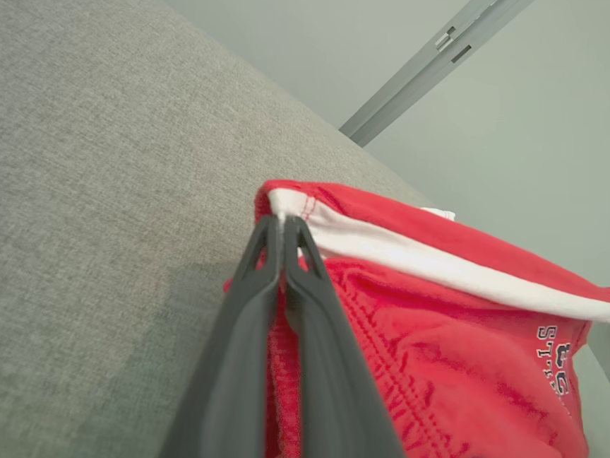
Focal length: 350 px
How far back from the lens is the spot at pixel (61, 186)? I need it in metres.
Seen from the camera, the spot at pixel (61, 186) lies at a depth of 0.117 metres.
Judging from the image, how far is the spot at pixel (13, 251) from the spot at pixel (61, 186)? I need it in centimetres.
Straight-line distance, the spot at pixel (13, 251) to the spot at pixel (61, 186): 3.0 centimetres.
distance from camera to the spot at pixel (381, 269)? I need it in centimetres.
Along the camera's viewing axis, the spot at pixel (381, 269) is 14.3 centimetres out.
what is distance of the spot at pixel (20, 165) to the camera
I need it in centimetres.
The spot at pixel (20, 165) sits 11.0 centimetres from the camera.
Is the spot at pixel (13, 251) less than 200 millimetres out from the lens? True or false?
true
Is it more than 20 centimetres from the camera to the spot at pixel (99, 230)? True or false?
false
